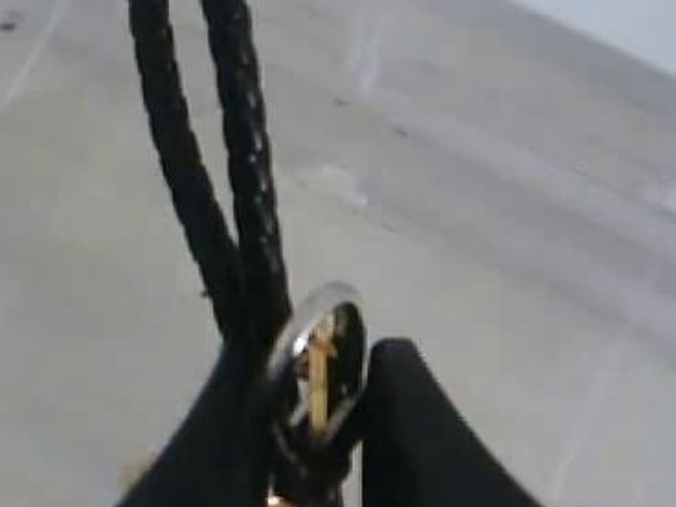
The point at (202, 461) appears at a camera distance of 8.8cm.
From where the picture was taken, the point at (335, 48) is about 23.6cm away.
The point at (377, 120) and the point at (298, 109) sit about 3.5cm from each other.
From the point at (162, 346) to the point at (283, 98) it is 11.9cm.
Relative to the camera, the point at (162, 346) sits at a depth of 38.5cm.
The camera is separated from the point at (298, 109) by 39.8cm.
